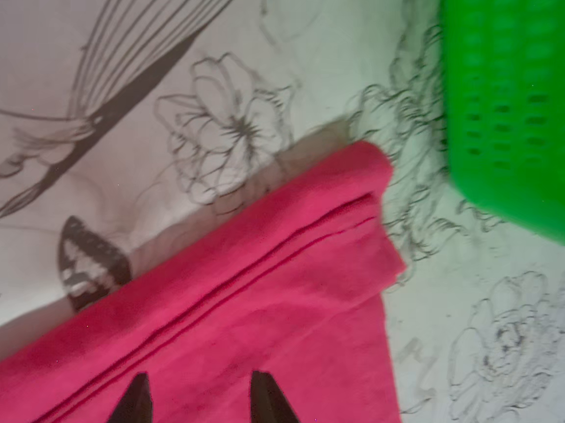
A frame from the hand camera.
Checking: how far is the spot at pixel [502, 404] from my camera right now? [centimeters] 29.1 cm.
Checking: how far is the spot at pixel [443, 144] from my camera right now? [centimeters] 19.3 cm.
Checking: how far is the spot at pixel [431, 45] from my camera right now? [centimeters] 17.4 cm.
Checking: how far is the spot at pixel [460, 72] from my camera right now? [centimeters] 16.6 cm.
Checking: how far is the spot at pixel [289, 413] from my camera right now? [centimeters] 8.0 cm.
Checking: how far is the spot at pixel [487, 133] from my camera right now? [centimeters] 16.5 cm.
